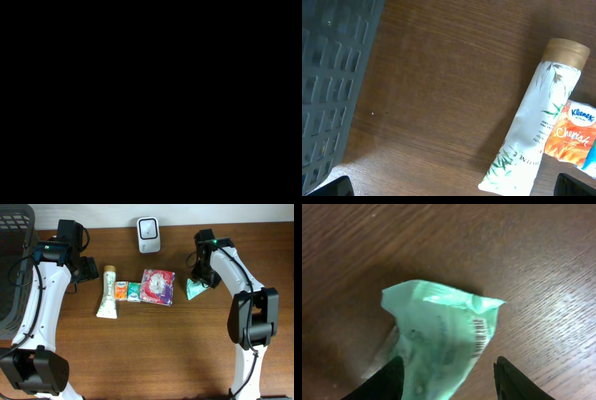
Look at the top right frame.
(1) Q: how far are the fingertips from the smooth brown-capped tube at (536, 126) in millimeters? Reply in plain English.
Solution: The gap is 181 mm.
